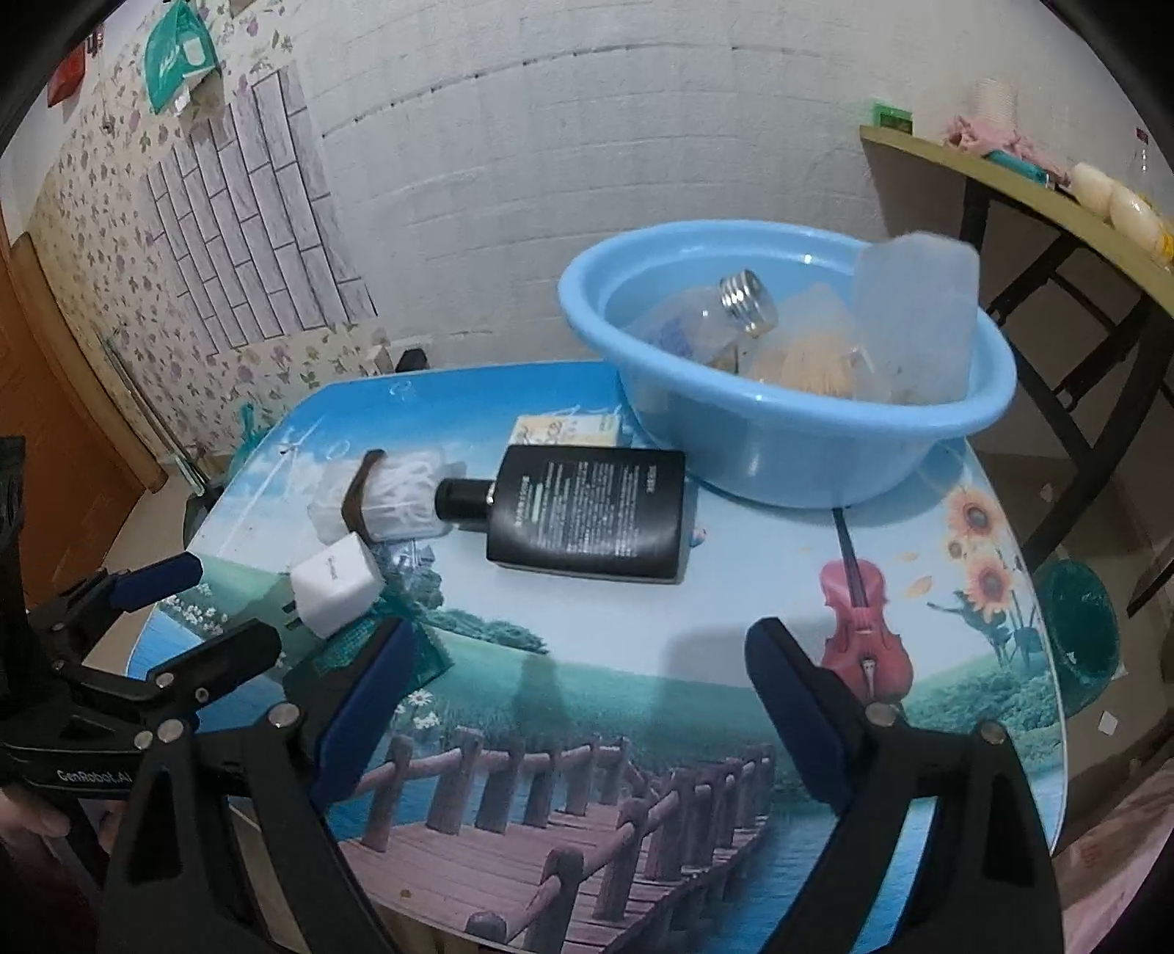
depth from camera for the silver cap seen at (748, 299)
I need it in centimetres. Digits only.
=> 17.5
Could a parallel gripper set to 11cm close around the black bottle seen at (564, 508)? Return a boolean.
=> True
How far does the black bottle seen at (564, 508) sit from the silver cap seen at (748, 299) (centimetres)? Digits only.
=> 12.5
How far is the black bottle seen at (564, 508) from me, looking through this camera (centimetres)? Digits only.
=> 20.2
